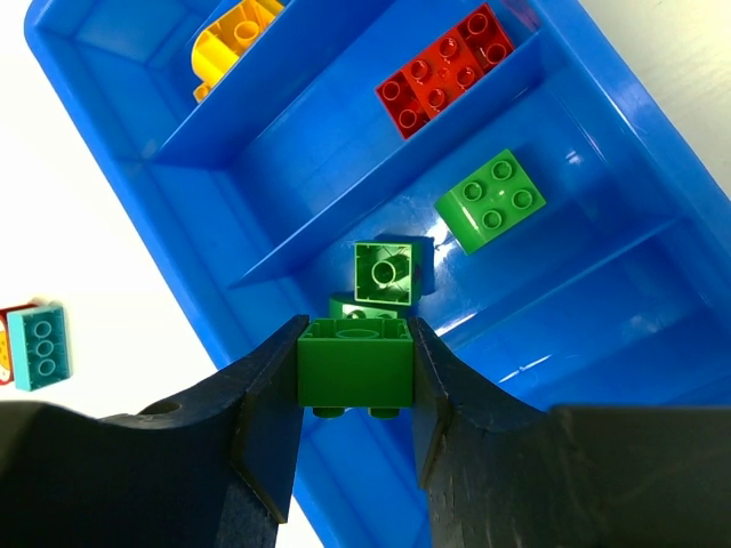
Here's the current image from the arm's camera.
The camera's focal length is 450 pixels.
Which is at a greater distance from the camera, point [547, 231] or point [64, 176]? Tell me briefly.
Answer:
The farther one is point [64, 176].
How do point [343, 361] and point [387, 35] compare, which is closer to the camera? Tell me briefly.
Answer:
It's point [343, 361].
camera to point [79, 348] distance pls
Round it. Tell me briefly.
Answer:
It's roughly 37 cm from the lens.
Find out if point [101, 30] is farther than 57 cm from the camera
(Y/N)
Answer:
N
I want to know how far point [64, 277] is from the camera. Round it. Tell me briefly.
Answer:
That's 36 cm.
